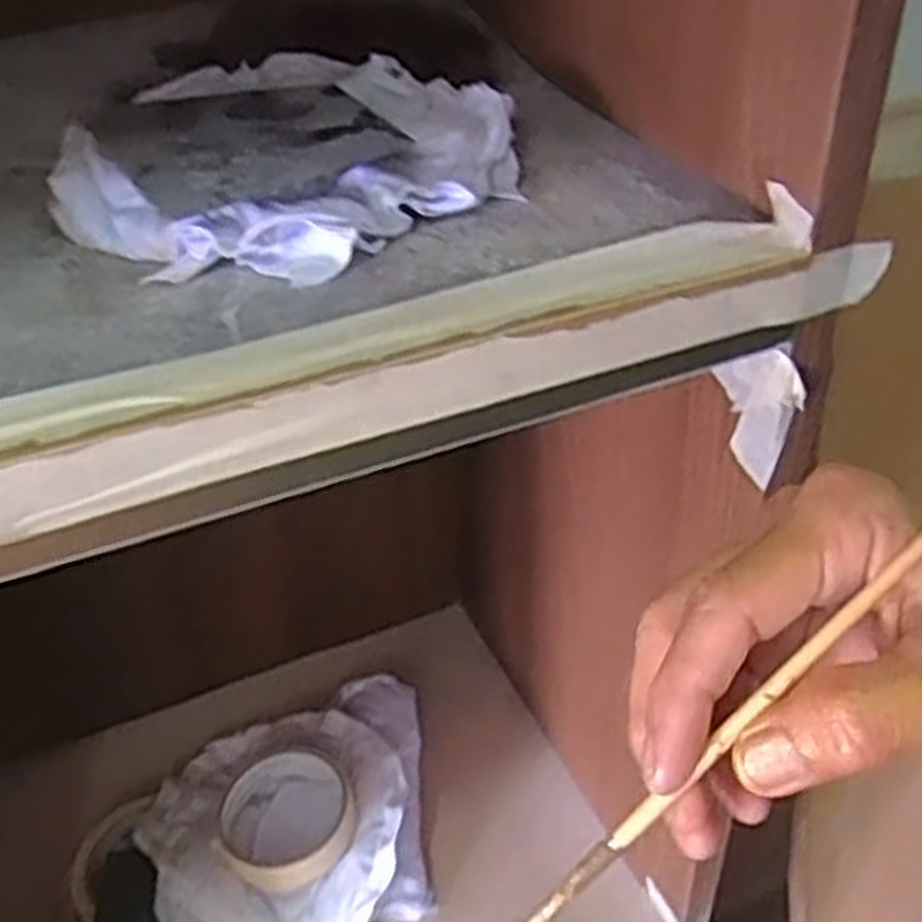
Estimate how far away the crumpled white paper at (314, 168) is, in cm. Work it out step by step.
Opposite edges: (49, 171), (520, 168)
True span ≈ 18.1 cm
Apparent span = √((520 - 49)² + (171 - 168)²) = 471 px
Focal length ≈ 1060 px
Depth = focal length × true span / apparent span = 1060 × 18.1 / 471 = 40.7 cm
